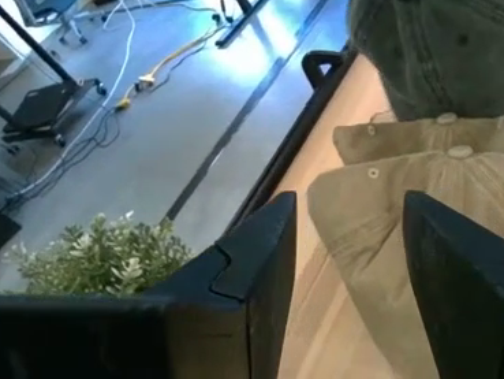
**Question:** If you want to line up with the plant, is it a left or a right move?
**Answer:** Left

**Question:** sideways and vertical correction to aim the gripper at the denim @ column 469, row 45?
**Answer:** 0.116 m to the right, 0.003 m up

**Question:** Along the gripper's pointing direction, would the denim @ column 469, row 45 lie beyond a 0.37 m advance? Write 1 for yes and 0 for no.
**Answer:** 0

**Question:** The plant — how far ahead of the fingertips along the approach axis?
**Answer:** 0.190 m

